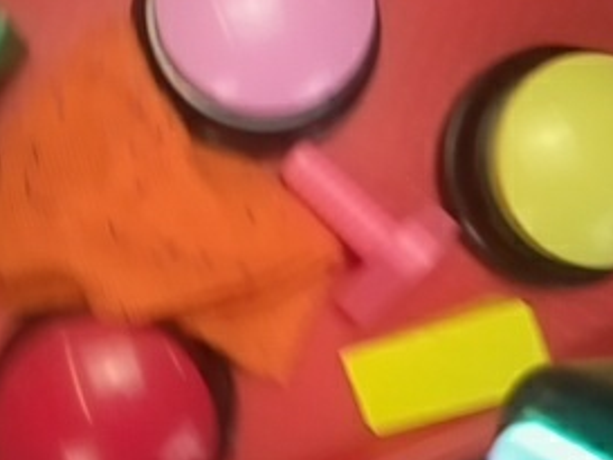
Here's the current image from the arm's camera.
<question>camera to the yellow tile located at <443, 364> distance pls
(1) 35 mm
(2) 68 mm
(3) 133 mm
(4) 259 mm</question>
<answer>4</answer>
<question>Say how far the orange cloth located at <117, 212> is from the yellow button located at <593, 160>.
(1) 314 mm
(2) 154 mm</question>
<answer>2</answer>
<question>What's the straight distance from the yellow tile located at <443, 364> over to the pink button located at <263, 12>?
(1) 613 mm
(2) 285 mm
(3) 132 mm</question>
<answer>3</answer>
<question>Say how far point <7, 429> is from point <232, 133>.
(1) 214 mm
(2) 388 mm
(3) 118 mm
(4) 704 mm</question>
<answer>3</answer>
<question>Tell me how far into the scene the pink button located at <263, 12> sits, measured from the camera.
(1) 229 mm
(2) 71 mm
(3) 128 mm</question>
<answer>1</answer>
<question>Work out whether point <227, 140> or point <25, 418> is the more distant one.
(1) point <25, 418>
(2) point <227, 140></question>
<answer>2</answer>
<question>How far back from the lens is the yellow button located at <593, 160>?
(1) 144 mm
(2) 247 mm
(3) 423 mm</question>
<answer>2</answer>
